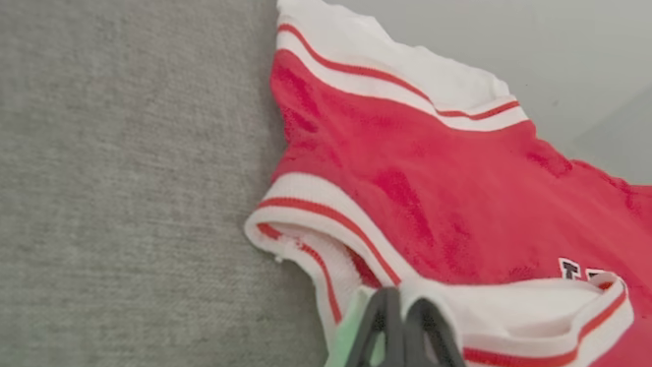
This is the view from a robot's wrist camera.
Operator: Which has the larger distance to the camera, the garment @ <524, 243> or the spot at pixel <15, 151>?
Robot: garment @ <524, 243>
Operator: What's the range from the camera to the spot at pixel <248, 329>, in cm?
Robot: 14
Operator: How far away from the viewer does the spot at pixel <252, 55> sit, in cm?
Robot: 23
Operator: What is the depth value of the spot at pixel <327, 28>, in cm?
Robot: 26
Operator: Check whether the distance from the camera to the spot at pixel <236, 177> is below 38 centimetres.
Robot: yes
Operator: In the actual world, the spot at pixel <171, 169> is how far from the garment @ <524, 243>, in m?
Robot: 0.18
